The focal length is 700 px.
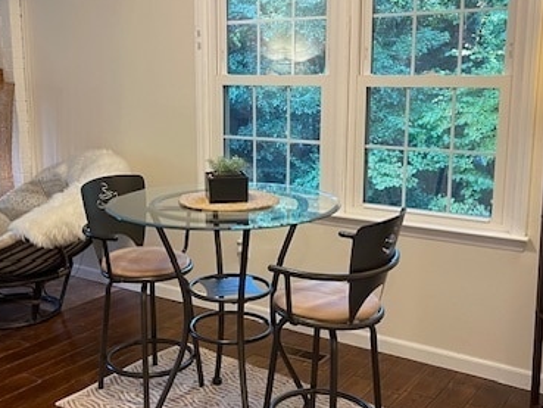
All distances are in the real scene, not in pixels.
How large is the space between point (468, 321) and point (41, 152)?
118 inches

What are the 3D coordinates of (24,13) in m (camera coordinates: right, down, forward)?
(-1.65, -1.27, 4.59)

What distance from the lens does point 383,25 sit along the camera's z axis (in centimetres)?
337

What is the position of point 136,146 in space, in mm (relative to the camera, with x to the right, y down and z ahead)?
(-826, -350, 4242)

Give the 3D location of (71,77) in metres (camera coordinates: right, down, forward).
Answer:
(-1.29, -0.82, 4.45)

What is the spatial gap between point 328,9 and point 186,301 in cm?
163

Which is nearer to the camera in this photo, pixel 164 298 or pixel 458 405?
pixel 458 405

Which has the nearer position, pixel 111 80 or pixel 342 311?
pixel 342 311

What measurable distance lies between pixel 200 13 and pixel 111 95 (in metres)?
0.85

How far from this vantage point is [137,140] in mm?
4231

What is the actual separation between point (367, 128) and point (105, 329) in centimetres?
157

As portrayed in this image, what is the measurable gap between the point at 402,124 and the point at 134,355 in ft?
5.59

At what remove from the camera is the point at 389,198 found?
3.51m

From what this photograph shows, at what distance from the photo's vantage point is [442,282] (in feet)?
10.9

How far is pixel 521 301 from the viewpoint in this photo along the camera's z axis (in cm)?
315

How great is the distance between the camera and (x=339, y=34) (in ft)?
11.3

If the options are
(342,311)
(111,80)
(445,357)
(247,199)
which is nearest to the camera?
(342,311)

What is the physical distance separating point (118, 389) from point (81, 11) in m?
2.44

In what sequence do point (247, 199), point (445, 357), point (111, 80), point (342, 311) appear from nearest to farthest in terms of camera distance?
1. point (342, 311)
2. point (247, 199)
3. point (445, 357)
4. point (111, 80)

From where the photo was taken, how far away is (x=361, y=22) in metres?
3.39

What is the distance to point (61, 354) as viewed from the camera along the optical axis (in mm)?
3408

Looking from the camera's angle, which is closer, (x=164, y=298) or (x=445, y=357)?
(x=445, y=357)

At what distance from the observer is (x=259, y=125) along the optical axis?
12.5 feet
